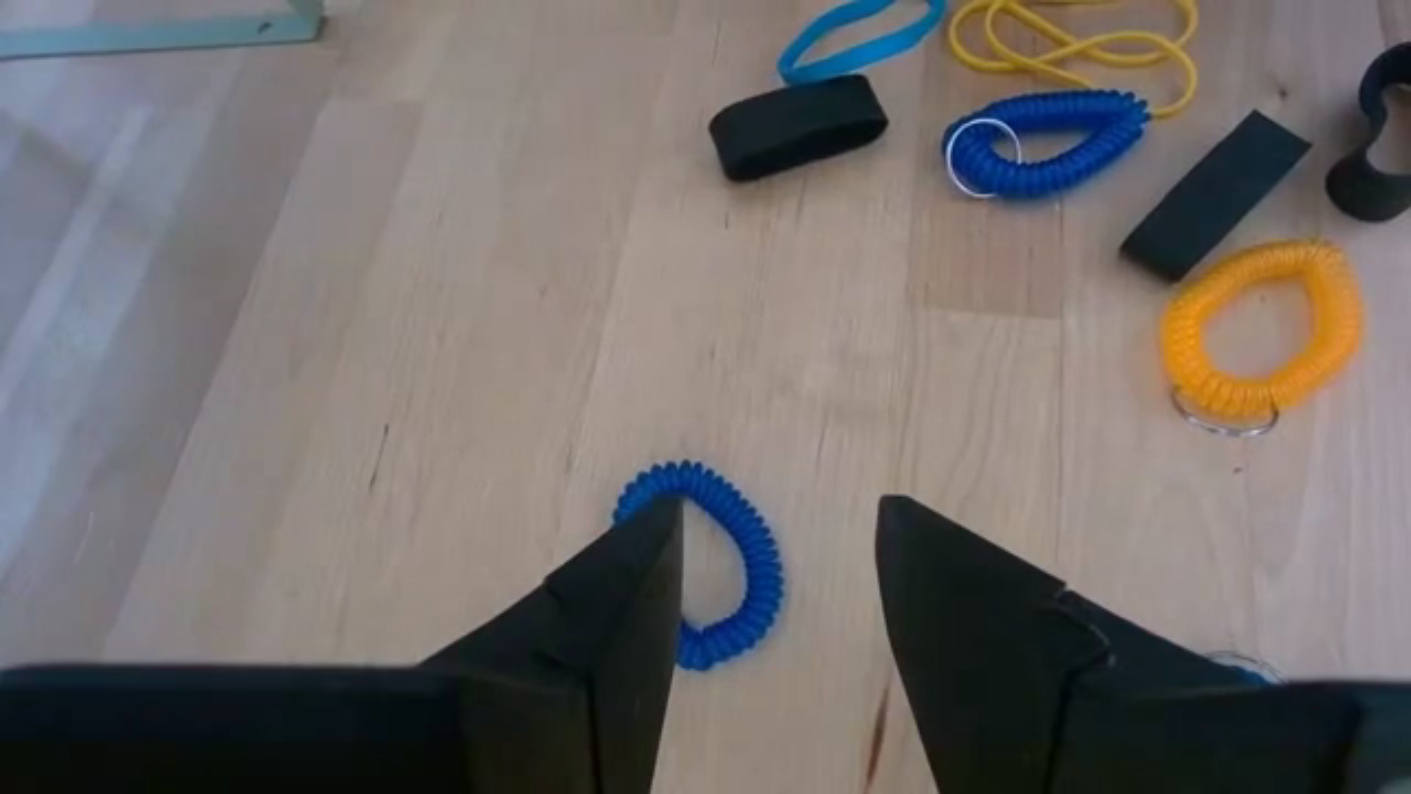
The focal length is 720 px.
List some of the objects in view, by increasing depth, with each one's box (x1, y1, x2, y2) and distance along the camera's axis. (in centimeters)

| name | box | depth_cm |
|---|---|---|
| blue spiral wristband | [613, 461, 783, 670] | 19.2 |
| yellow cord | [1160, 243, 1362, 421] | 19.8 |
| black fabric strap | [1122, 110, 1310, 282] | 20.6 |
| blue spiral wristband | [941, 90, 1151, 198] | 22.3 |
| black fabric strap | [710, 75, 888, 181] | 23.1 |
| light blue rubber band | [778, 0, 946, 86] | 25.4 |
| light green metal bar | [0, 0, 324, 62] | 30.7 |

